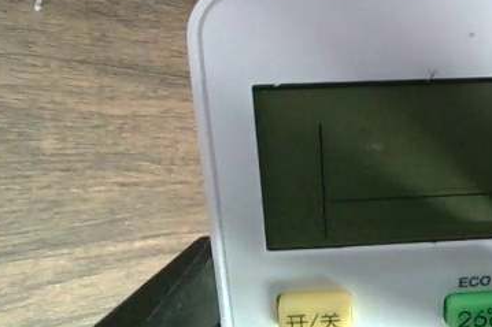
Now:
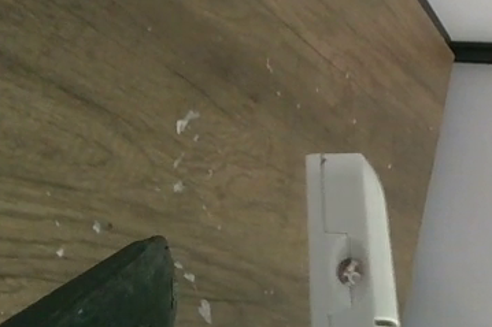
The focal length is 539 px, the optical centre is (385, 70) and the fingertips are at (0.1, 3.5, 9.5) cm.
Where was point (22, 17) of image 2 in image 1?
[156, 13]
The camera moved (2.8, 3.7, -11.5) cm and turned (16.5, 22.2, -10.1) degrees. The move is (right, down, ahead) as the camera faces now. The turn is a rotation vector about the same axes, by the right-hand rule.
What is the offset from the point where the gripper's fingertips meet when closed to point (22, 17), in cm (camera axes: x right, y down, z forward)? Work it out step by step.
In image 1: (156, 13)
Lens distortion: small
Corrected for the turn = (156, 13) rotated by (-16.5, -22.2, 10.1) degrees = (-153, 103)
Shift in x = -153 − 22 = -175 px
Pixels from centre = -153 − 385 = -538 px
Depth = (focal length × move right − pixels from centre × move ahead) / shift = (539 × 2.8 − (-538) × (-11.5)) / (-175) = (1509.2 − 6187) / (-175) = -4677.8 / (-175) = 26.7 cm
Right of the camera ≈ -18.2 cm
Down from the camera ≈ -2.7 cm
Offset = (right, down, depth) − fingertips = (-18.2, -2.7, 26.7) − (0.1, 3.5, 9.5) = (-18.3, -6.2, 17.2) cm
Would closing now pinch that exact spot? no
